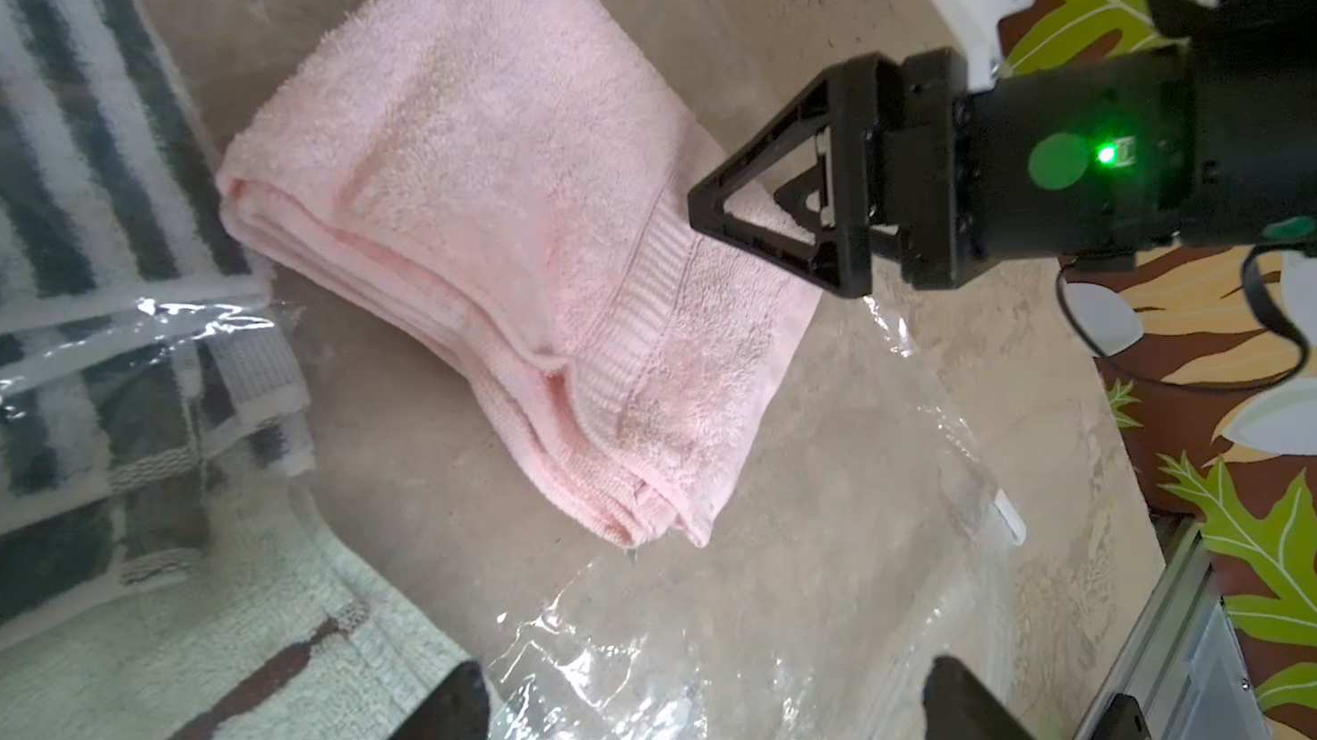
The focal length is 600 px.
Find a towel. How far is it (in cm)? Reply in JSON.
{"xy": [514, 227], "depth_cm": 20.1}
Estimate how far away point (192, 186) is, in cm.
16.1
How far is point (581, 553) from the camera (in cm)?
23.3
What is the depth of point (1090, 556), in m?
0.440
